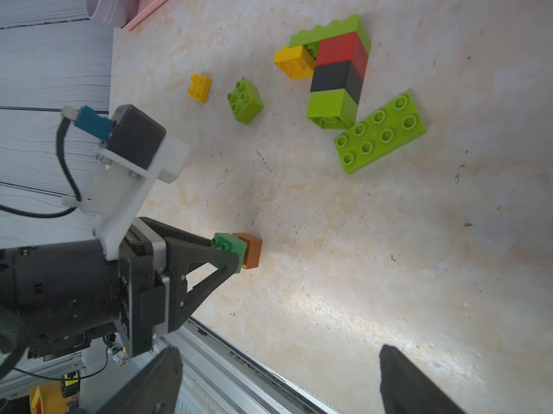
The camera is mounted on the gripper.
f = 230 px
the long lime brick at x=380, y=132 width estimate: 3.3 centimetres
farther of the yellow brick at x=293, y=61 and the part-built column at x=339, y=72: the yellow brick
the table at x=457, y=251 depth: 15.8 centimetres
